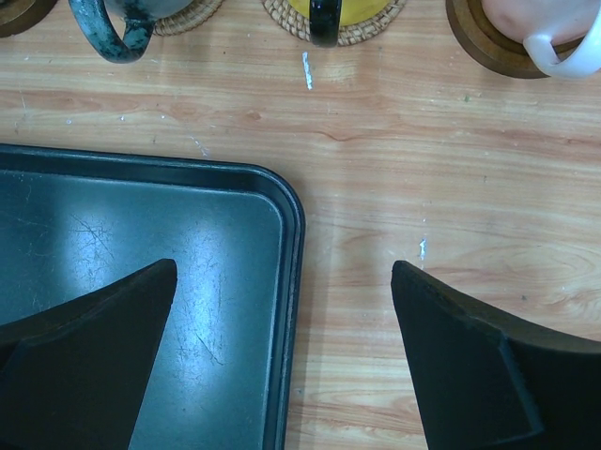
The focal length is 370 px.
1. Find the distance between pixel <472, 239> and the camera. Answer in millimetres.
roughly 237 mm
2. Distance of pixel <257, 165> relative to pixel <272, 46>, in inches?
roughly 3.3 in
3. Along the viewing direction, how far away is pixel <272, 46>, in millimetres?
roughly 249 mm
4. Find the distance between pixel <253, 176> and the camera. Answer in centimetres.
roughly 22.7 cm
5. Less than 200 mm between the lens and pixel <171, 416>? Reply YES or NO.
NO
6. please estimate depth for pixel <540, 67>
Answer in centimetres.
roughly 19.1 cm
